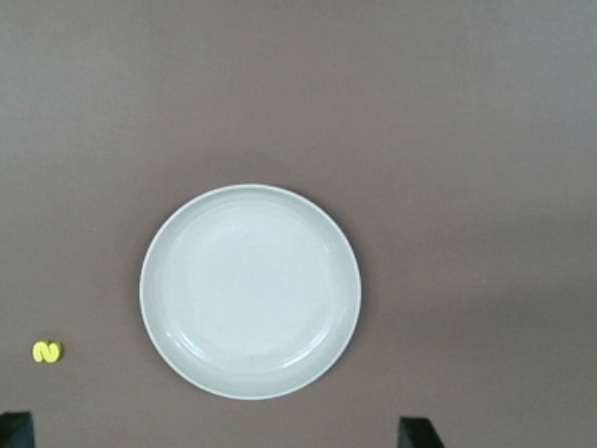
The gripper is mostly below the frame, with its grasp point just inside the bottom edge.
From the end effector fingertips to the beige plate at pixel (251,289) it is 0.413 m.
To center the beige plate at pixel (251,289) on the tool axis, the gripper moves 0.004 m to the right and 0.066 m down.
